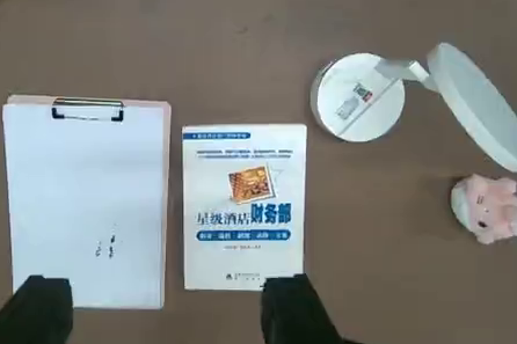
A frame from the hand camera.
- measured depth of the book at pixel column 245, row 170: 62 cm.
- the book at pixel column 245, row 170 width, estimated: 17 cm.
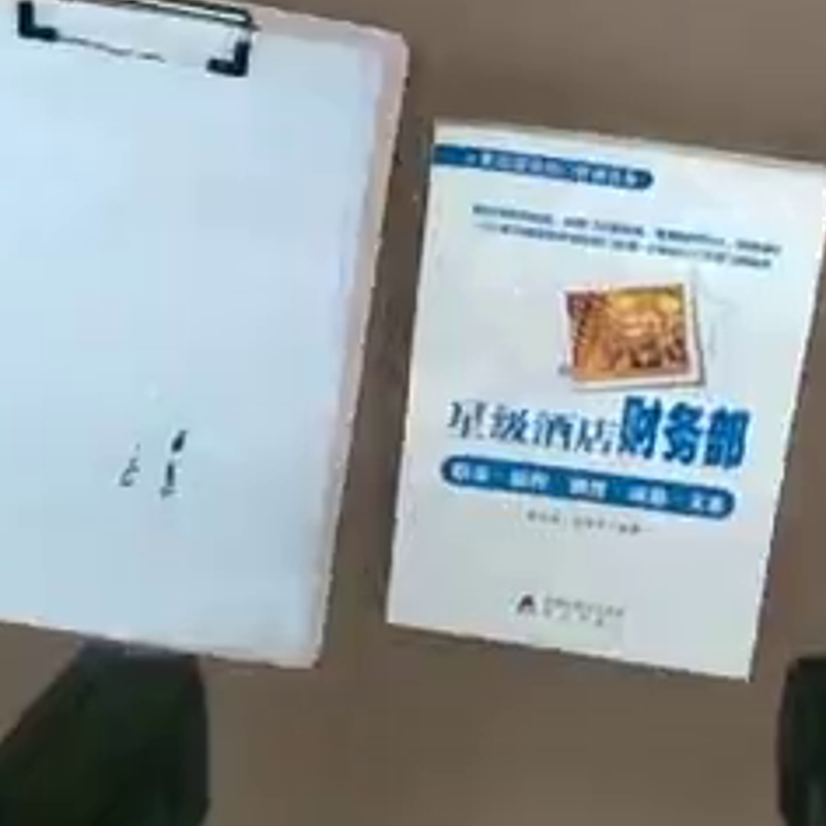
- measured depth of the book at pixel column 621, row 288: 58 cm.
